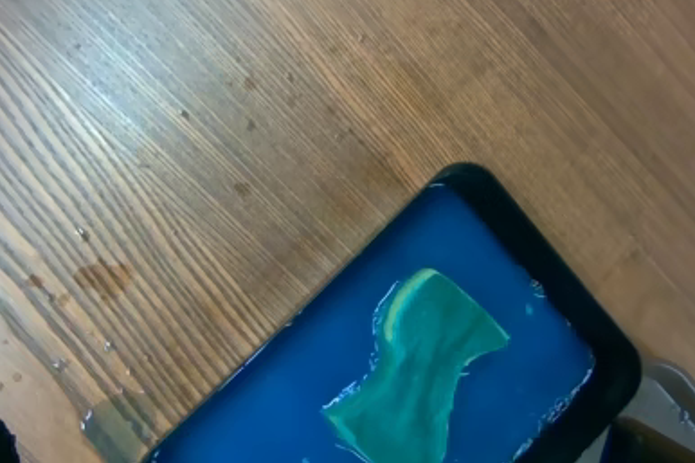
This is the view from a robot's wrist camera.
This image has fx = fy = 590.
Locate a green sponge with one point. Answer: (420, 368)
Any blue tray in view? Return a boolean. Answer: true
